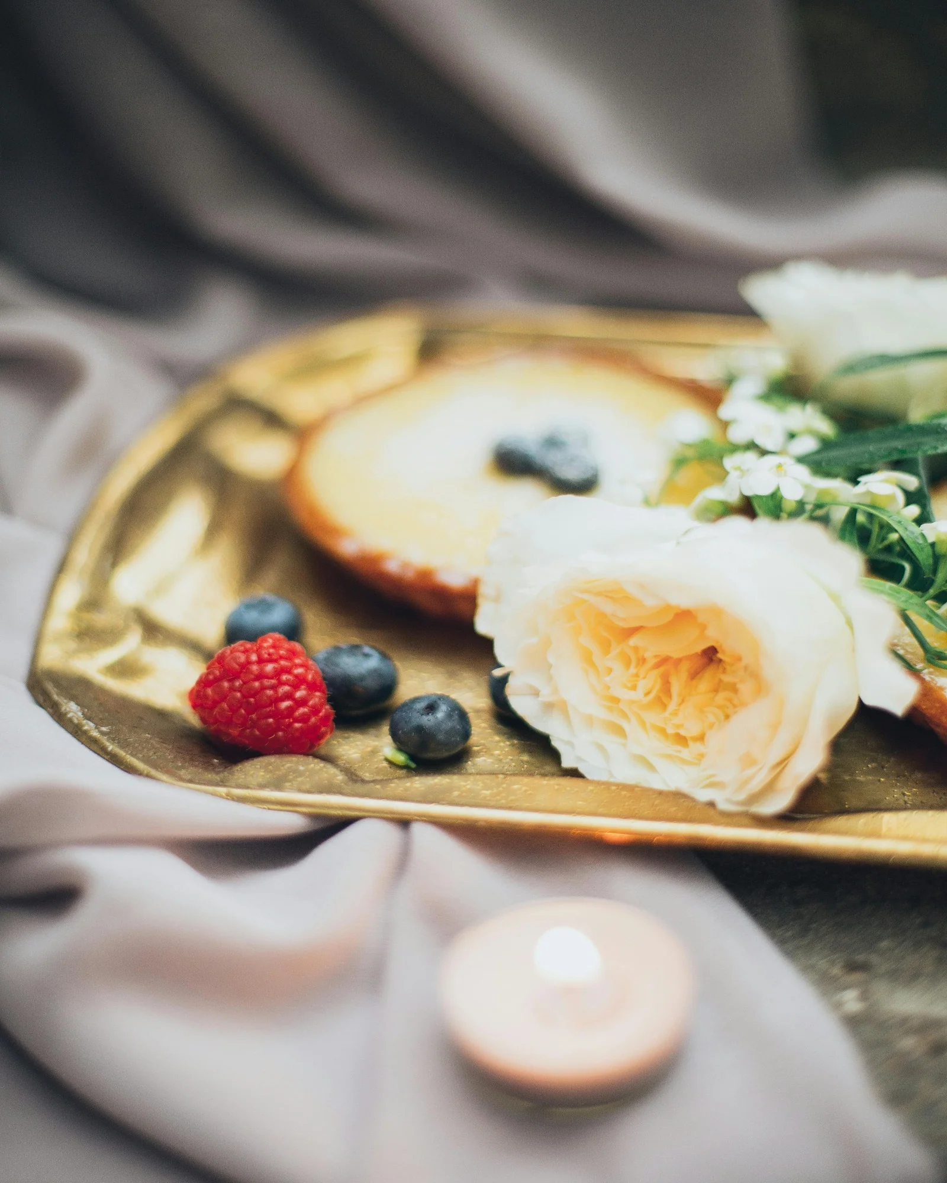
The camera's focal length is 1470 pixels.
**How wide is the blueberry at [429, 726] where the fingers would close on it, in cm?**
~1.4 cm

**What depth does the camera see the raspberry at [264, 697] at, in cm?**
~25.7 cm

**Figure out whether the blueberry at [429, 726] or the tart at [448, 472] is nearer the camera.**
the blueberry

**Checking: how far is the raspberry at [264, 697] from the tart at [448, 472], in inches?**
~3.5 in

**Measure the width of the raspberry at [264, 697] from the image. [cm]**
~2.1 cm

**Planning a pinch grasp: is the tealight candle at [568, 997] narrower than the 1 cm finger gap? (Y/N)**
N

